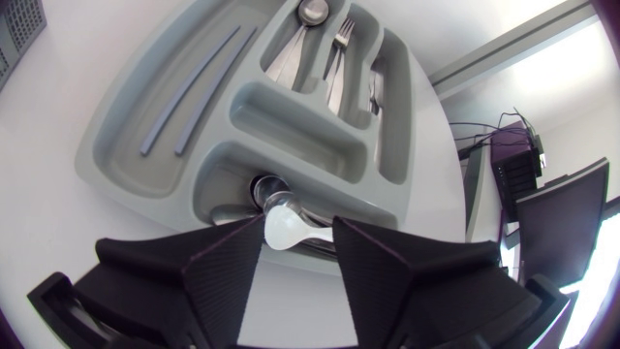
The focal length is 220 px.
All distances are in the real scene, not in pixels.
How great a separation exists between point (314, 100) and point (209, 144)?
0.091 m

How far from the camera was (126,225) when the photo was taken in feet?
0.399

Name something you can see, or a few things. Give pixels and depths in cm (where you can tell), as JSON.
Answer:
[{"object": "drawer tray", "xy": [300, 122], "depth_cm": 18.4}, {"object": "white spoon", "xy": [286, 230]}, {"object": "metal spoon", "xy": [266, 186], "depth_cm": 16.3}]

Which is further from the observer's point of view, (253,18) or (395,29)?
(395,29)

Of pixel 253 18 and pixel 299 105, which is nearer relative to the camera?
pixel 299 105

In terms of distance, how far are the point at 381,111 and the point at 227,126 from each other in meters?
0.220

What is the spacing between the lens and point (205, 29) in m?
0.193

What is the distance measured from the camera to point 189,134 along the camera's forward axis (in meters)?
0.161

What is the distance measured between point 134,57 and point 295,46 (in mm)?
185

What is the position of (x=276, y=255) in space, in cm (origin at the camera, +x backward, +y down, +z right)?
(-14.3, 6.4, -1.7)

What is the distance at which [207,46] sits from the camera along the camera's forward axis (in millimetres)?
190

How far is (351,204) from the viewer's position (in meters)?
0.190

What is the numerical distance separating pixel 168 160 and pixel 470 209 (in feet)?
2.301

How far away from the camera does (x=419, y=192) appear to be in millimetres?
300

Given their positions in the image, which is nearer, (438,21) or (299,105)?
(299,105)

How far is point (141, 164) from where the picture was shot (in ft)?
0.452

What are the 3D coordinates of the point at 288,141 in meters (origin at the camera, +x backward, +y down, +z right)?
(-0.192, -0.019, -0.011)

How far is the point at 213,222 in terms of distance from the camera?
0.135 metres
